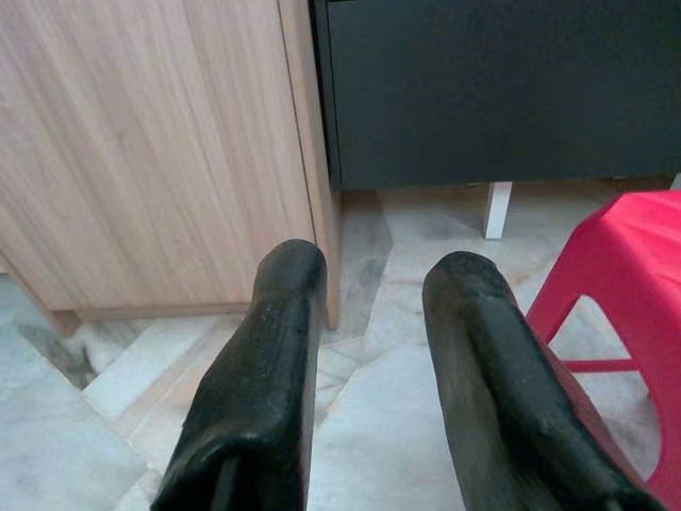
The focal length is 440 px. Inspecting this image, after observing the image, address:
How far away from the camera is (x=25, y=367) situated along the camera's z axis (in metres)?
0.859

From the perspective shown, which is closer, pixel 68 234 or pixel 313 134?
pixel 313 134

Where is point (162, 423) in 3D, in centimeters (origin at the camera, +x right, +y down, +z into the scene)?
(-31.2, 29.1, 74.6)

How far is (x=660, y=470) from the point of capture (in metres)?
0.298

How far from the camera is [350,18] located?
0.644m

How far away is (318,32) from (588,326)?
718 mm

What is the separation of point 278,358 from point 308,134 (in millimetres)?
562

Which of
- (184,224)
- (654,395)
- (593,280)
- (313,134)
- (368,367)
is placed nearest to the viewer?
(654,395)

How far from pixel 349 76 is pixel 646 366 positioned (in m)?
0.577

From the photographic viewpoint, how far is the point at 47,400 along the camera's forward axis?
79.9cm

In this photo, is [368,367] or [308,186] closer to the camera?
[308,186]

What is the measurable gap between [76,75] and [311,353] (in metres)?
0.624

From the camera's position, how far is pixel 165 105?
22.35 inches

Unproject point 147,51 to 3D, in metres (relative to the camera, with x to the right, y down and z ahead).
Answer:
(-0.237, -0.246, 0.522)

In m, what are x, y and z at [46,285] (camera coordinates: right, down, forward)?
(-0.555, 0.058, 0.807)

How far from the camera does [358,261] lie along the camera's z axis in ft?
3.371

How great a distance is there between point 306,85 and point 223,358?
574 mm

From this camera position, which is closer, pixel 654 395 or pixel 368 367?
pixel 654 395

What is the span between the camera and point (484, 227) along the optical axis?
104.5 centimetres

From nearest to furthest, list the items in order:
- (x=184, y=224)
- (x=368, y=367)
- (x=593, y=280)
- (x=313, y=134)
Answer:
(x=593, y=280) → (x=313, y=134) → (x=184, y=224) → (x=368, y=367)

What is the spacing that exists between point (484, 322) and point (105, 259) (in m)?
0.814

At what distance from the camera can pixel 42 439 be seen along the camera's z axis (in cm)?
74.2

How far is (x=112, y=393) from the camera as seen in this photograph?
0.800 metres
